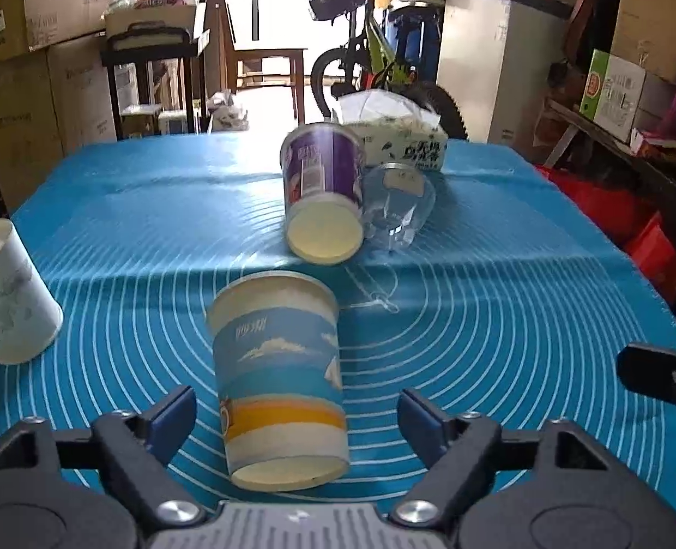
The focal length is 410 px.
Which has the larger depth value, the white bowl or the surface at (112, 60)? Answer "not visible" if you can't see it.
not visible
Locate a white paper cup and estimate the distance from the camera (centimeters). Answer "not visible" if you can't see it.
(5, 295), 19cm
How much distance lies between the surface at (252, 198) and the tissue box @ (403, 139), point to point? Roughly is fine. Answer "not visible" if you can't see it.
The tissue box @ (403, 139) lies at a distance from the surface at (252, 198) of about 20cm.
Range to the surface at (36, 131)? Roughly is fine.
The surface at (36, 131) has a depth from the camera of 64cm.
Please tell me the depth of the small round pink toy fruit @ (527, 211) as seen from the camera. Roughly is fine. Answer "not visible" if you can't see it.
not visible
